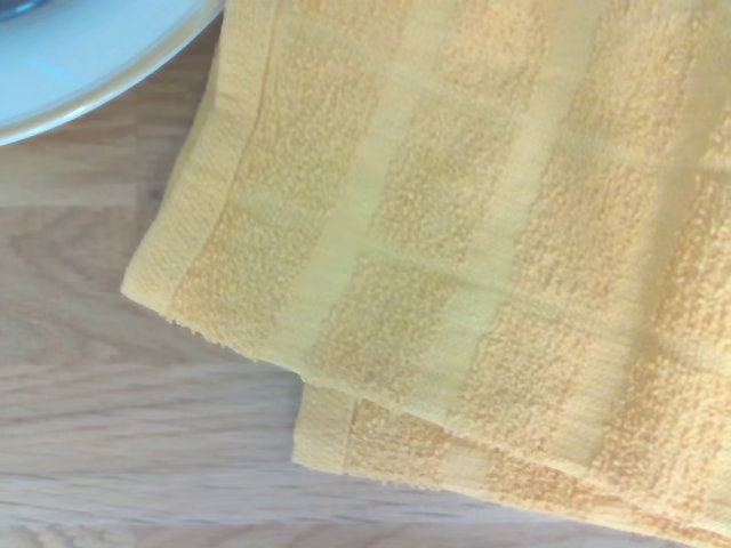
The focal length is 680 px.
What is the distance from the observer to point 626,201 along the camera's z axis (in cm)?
21.3

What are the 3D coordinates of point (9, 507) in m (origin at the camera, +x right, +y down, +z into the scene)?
(-0.117, 0.073, 0.220)

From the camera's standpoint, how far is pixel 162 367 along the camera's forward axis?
22.1 centimetres

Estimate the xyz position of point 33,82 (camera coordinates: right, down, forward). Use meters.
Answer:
(-0.101, -0.058, 0.203)

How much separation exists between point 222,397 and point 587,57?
0.516 feet

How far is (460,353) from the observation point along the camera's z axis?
0.21 m

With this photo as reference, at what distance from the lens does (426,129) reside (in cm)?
21.2

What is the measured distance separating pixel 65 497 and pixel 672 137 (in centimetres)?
22.1

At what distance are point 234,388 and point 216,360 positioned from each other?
11mm

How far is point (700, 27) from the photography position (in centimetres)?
21.2

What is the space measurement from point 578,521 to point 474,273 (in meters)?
0.09

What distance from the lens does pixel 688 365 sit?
20.2cm

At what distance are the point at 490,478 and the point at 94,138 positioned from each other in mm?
167

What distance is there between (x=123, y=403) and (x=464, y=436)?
109 millimetres

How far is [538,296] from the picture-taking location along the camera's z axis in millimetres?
210

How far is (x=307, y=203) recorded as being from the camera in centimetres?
20.9

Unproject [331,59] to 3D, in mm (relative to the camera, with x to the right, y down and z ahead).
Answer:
(-13, -66, 207)

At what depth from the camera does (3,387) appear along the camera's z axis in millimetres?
221
